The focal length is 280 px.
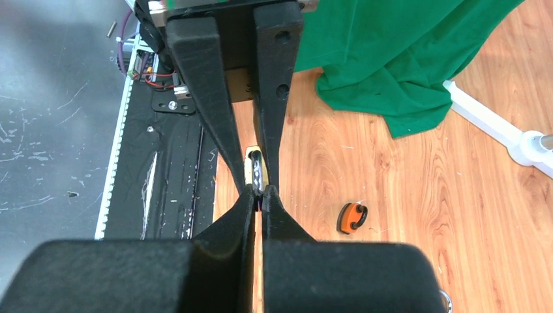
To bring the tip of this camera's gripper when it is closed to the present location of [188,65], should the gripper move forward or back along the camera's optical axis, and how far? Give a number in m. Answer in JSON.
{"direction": "back", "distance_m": 0.022}

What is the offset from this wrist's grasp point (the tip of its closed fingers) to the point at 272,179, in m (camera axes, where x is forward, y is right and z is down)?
(0.032, 0.005, -0.004)

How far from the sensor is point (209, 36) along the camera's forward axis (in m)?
0.118

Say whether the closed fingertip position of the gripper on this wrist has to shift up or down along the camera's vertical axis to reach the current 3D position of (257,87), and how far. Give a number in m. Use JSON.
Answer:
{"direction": "up", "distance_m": 0.056}

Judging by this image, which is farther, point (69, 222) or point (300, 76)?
point (300, 76)

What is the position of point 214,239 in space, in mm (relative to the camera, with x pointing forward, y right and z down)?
(77, -16, 23)

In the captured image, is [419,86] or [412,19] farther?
[419,86]

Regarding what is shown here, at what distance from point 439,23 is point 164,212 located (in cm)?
51.3

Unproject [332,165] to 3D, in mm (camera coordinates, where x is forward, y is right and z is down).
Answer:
(455, 96, 17)

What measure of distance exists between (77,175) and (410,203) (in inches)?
20.16

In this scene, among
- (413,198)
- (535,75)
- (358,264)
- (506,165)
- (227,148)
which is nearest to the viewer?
(358,264)

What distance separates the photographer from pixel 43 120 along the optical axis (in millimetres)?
420

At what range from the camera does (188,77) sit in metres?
0.133

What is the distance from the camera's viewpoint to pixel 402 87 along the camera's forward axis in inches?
18.76

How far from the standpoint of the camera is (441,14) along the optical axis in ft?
1.162

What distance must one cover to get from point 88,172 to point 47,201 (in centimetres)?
6.3

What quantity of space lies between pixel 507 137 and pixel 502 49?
0.205m

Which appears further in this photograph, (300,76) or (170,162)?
(300,76)

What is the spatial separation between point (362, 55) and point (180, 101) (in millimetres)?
292

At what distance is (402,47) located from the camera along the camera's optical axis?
40.3 centimetres

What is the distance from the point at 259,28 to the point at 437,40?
0.464 meters

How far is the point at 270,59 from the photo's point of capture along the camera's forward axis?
13.5cm

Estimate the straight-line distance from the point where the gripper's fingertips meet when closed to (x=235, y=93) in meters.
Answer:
0.076

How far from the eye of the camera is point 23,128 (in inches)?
16.30

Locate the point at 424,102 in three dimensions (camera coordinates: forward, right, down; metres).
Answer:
(0.467, 0.252, -0.088)

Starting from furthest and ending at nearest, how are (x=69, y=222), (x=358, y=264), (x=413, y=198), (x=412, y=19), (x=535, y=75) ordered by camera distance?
1. (x=535, y=75)
2. (x=413, y=198)
3. (x=69, y=222)
4. (x=412, y=19)
5. (x=358, y=264)

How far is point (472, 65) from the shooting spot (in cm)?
54.2
